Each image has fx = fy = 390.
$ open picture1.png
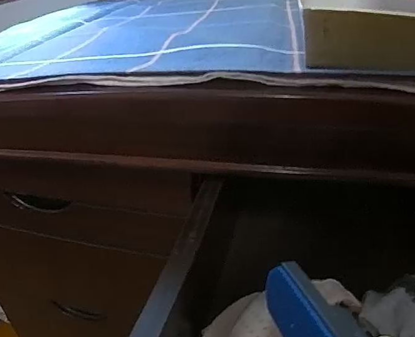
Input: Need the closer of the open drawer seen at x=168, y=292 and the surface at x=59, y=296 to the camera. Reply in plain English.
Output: The open drawer seen at x=168, y=292 and the surface at x=59, y=296 differ in depth, and the closer of them is the open drawer seen at x=168, y=292.
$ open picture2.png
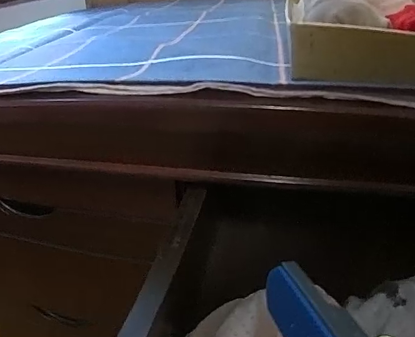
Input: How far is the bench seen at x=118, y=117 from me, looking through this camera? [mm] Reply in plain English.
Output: The bench seen at x=118, y=117 appears at a camera distance of 210 millimeters.
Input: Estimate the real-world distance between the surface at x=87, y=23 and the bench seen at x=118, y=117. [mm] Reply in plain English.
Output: The segment joining the surface at x=87, y=23 and the bench seen at x=118, y=117 has a length of 348 millimeters.
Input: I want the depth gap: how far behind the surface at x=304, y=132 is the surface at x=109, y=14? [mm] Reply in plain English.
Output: From the camera, the surface at x=109, y=14 is more distant than the surface at x=304, y=132 by 373 millimeters.
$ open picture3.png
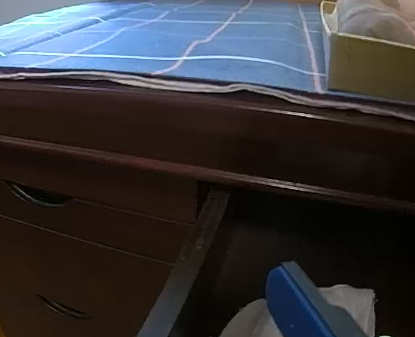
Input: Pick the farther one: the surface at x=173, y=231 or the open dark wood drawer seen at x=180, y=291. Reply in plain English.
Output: Comparing the surface at x=173, y=231 with the open dark wood drawer seen at x=180, y=291, the object at greater depth is the surface at x=173, y=231.
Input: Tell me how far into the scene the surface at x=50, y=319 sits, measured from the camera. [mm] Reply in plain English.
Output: The distance between the lens and the surface at x=50, y=319 is 445 millimeters.
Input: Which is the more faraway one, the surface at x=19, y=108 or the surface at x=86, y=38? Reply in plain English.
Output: Looking at the surface at x=19, y=108 and the surface at x=86, y=38, the one further back is the surface at x=86, y=38.
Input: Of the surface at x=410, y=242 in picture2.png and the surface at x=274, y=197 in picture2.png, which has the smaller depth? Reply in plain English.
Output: Of the surface at x=410, y=242 in picture2.png and the surface at x=274, y=197 in picture2.png, the camera is closer to the surface at x=410, y=242 in picture2.png.
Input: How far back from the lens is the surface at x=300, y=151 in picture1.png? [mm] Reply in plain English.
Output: The range from the camera to the surface at x=300, y=151 in picture1.png is 199 millimeters.
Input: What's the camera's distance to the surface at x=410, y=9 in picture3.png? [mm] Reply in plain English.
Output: The z-distance from the camera to the surface at x=410, y=9 in picture3.png is 260 millimeters.
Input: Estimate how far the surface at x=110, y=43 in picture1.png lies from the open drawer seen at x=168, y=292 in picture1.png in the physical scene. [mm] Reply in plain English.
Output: The distance separating the open drawer seen at x=168, y=292 in picture1.png and the surface at x=110, y=43 in picture1.png is roughly 211 millimeters.
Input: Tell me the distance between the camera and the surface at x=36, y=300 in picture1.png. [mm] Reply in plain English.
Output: In camera coordinates, the surface at x=36, y=300 in picture1.png has a depth of 429 millimeters.
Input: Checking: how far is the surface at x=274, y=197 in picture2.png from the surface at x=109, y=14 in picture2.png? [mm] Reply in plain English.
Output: The segment joining the surface at x=274, y=197 in picture2.png and the surface at x=109, y=14 in picture2.png has a length of 402 millimeters.
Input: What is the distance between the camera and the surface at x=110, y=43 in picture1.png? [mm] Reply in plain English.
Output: Seen from the camera, the surface at x=110, y=43 in picture1.png lies at a depth of 293 millimeters.
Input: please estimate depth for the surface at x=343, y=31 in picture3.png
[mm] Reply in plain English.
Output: Relative to the camera, the surface at x=343, y=31 in picture3.png sits at a depth of 226 millimeters.
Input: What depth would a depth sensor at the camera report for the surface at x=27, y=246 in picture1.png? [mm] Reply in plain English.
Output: The depth of the surface at x=27, y=246 in picture1.png is 368 millimeters.
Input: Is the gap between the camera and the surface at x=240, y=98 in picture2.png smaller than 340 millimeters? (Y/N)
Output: Y
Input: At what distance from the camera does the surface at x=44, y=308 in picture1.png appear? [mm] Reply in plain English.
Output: The surface at x=44, y=308 in picture1.png appears at a camera distance of 433 millimeters.
